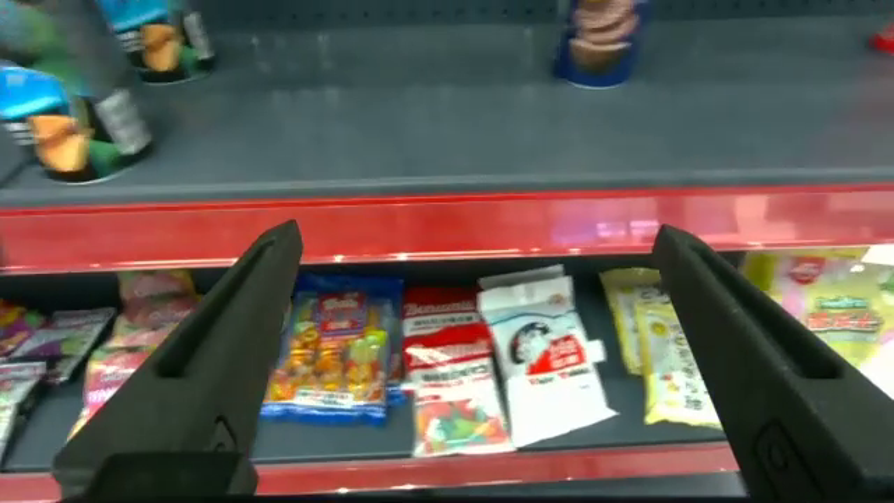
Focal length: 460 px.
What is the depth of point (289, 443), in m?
0.587
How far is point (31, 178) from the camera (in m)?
0.293
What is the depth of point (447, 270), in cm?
75.8
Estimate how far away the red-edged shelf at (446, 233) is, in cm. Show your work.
Actual span ~ 3.8 cm
Edge pixels: (445, 196), (447, 258)
Apparent span = sqrt((447 - 445)**2 + (258 - 196)**2) = 62 px
Distance = focal length * actual span / apparent span = 460 * 3.8 / 62 = 28.2 cm
